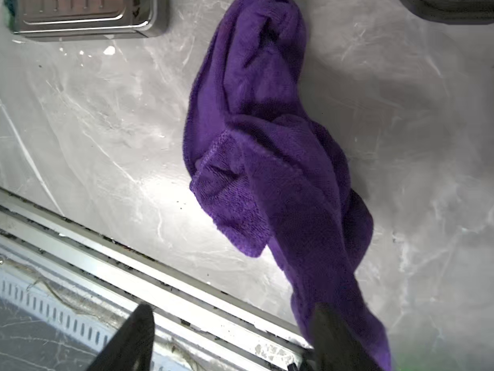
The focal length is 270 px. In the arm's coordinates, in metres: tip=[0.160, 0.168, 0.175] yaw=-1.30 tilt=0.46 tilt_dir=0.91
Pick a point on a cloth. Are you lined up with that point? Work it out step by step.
Cloth: pixel (257, 118)
Going straight down, the gripper lands at: (276, 205)
Gap right in the image: about -0.009 m
Gap up in the image: about 0.072 m
Image right, in the arm's axes = (cos(yaw), sin(yaw)) = (cos(-1.30), sin(-1.30)) = (0.267, -0.964)
Image up, in the arm's axes = (-sin(yaw), cos(yaw)) = (0.964, 0.267)
Move = gap right * image right + gap up * image up = -0.009 * (0.267, -0.964) + 0.072 * (0.964, 0.267) = (0.067, 0.028) m
New position = tip + move = (0.160, 0.168) + (0.067, 0.028) = (0.227, 0.196) m
Distance to move = sqrt(0.067^2 + 0.028^2) = 0.073 m
Lined up (within 0.02 m)? 0.073 >= 0.02, so no
